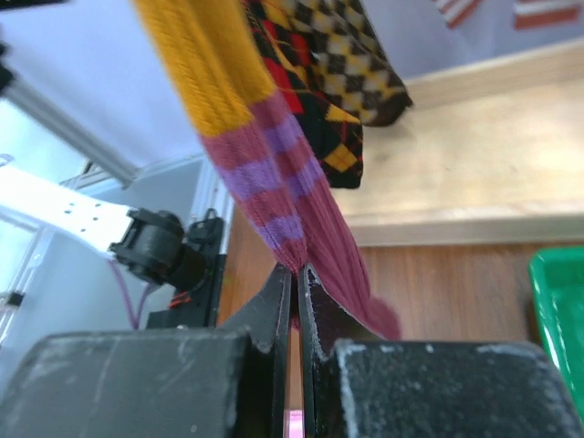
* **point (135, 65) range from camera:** 59cm
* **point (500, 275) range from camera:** 37cm
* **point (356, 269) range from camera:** 16cm
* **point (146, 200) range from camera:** 73cm
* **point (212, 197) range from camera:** 64cm
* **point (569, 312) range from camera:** 33cm
